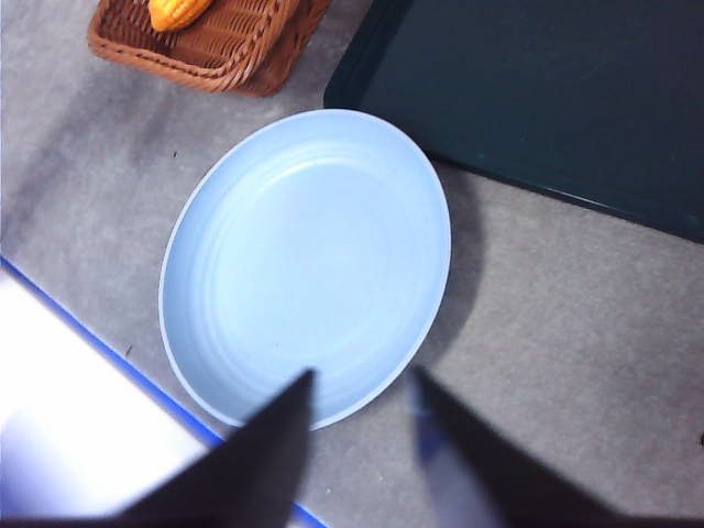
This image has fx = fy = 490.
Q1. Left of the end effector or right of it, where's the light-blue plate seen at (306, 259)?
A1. It's left for the light-blue plate seen at (306, 259).

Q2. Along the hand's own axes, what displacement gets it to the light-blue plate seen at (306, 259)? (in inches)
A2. Go 1.4 inches left, 1.6 inches down and 7.7 inches forward.

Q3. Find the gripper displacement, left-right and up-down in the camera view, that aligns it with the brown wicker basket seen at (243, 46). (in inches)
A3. Just 2.9 inches left and 3.4 inches up.

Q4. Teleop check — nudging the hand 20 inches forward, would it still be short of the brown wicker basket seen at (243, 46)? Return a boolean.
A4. False

